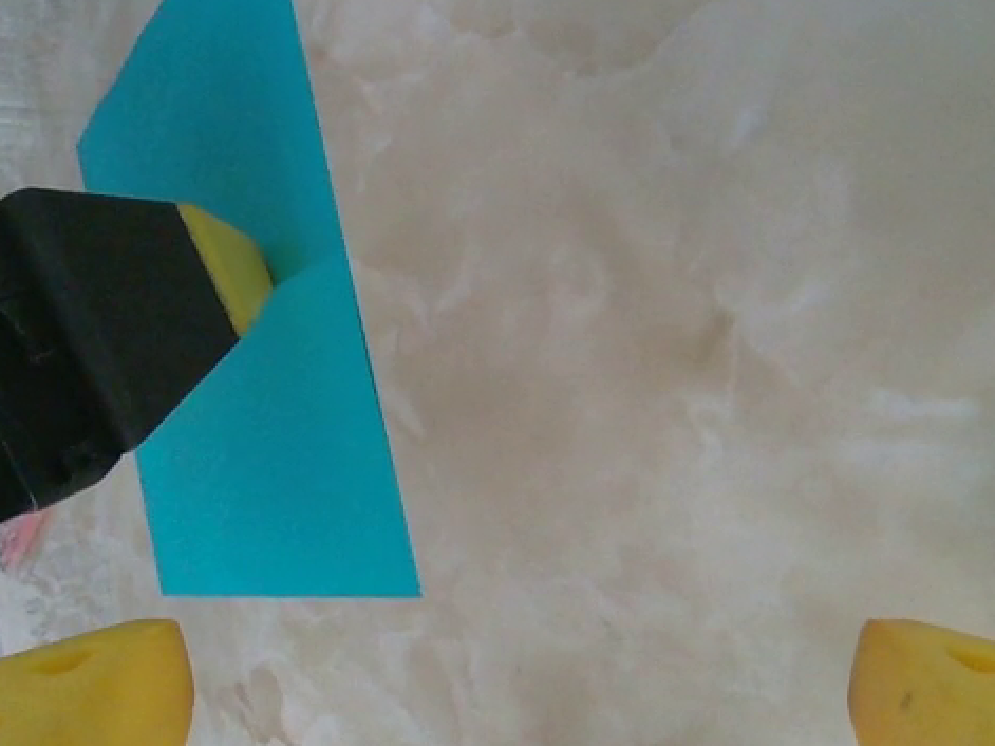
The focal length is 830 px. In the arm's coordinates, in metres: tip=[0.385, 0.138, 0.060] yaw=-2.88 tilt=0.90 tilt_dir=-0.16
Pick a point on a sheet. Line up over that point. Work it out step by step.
Sheet: pixel (275, 446)
Where the gripper would land: (768, 555)
Gap right in the picture ≈ -0.162 m
Gap up in the picture ≈ -0.011 m, after correcting for the viewing angle (in raw pixels, the point is above the landing spot)
Picture right, in the arm's axes = (cos(yaw), sin(yaw)) = (cos(-2.88), sin(-2.88)) = (-0.966, -0.259)
Picture up, in the arm's axes = (-sin(yaw), cos(yaw)) = (0.259, -0.966)
Move = gap right · picture right + gap up · picture up = -0.162 · (-0.966, -0.259) + (-0.011) · (0.259, -0.966) = (0.154, 0.053) m
New position = tip + move = (0.385, 0.138) + (0.154, 0.053) = (0.539, 0.191) m
Distance to move = √(0.154² + 0.053²) = 0.163 m
Already lined up (within 0.02 m)? 0.163 ≥ 0.02, so no
